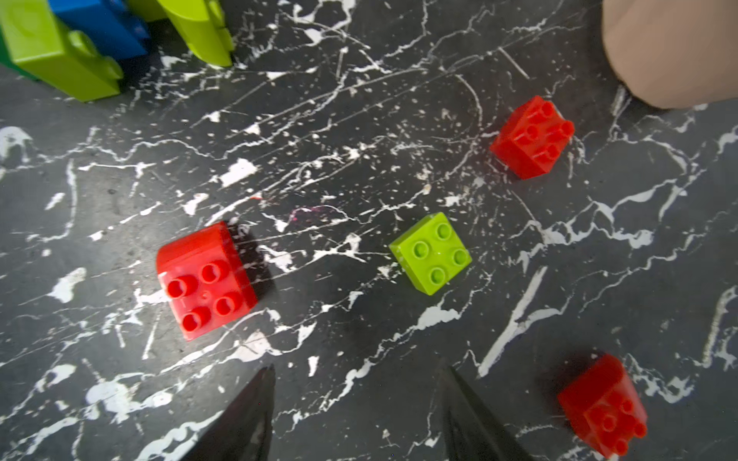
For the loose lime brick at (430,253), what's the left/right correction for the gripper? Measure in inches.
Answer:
1.5 right
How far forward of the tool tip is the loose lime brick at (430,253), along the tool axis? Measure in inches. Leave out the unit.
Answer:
2.4
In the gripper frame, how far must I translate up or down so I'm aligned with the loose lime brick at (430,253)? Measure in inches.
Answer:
0.6 up
